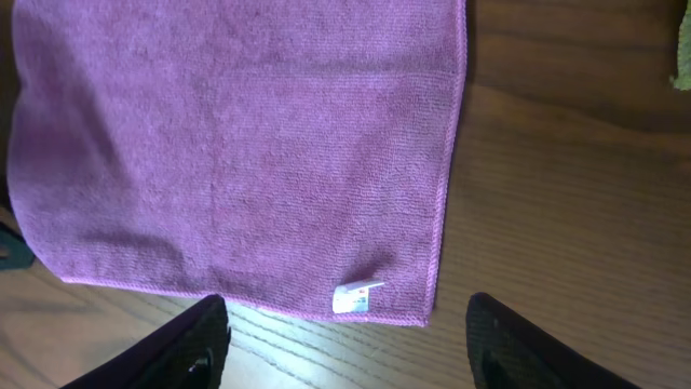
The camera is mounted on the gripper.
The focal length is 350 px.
**What side-to-side motion aligns the claw with the lilac cloth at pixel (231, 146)?**
It's 6.8 cm left.

**In this image, how far are the gripper's fingertips from the tag?**
The tag is 10.6 cm away.

**How deep is the lilac cloth relative to the fingertips, in the gripper's pointing direction?**
13.2 cm.

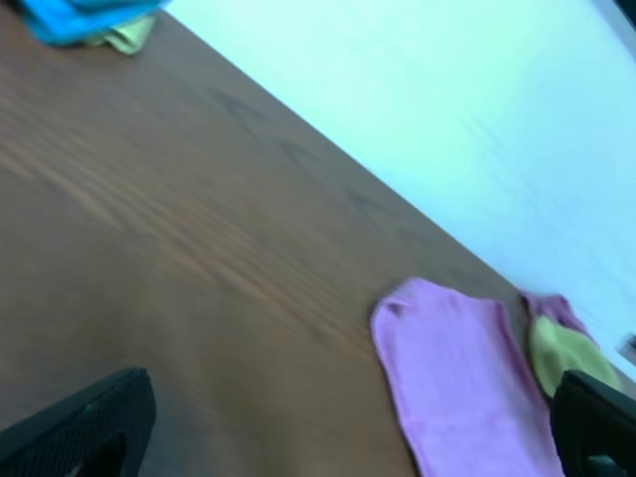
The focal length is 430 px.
**What side-to-side motion aligns the claw with the blue cloth at pixel (61, 24)?**
It's 22.6 cm left.

**In this image, how far are the gripper's fingertips from the lilac cloth at pixel (471, 404)?**
The lilac cloth at pixel (471, 404) is 41.1 cm away.

**How deep is the blue cloth at pixel (61, 24) relative to the fingertips, in the gripper's pointing direction?**
30.4 cm.

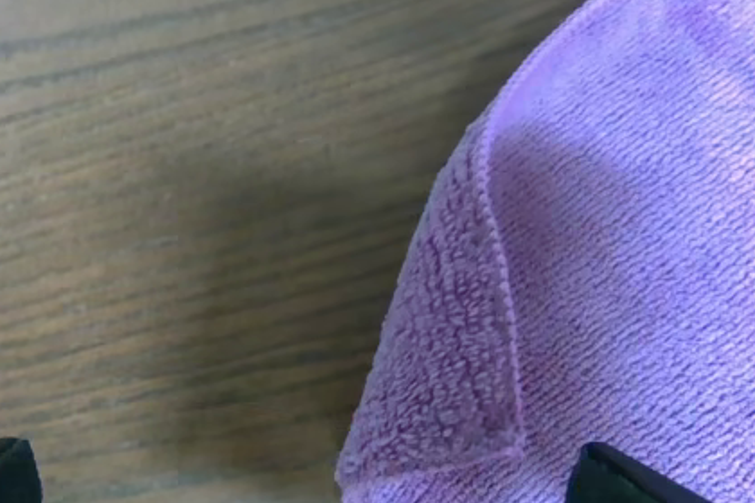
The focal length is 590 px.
**What side-to-side motion aligns the claw with the lilac cloth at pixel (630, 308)?**
It's 8.3 cm right.

**How deep is the lilac cloth relative to the fingertips, in the gripper's pointing direction?**
5.5 cm.

